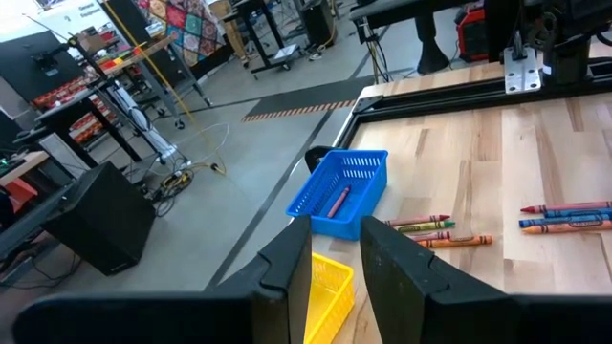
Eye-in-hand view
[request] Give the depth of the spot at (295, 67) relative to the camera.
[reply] 4.17 m
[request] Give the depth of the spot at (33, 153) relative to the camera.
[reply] 2.14 m
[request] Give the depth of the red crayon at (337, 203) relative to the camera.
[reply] 0.51 m
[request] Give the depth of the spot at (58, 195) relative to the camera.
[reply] 2.08 m
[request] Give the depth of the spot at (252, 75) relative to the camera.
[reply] 4.68 m
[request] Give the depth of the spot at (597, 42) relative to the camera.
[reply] 0.56 m
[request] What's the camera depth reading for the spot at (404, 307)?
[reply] 0.07 m
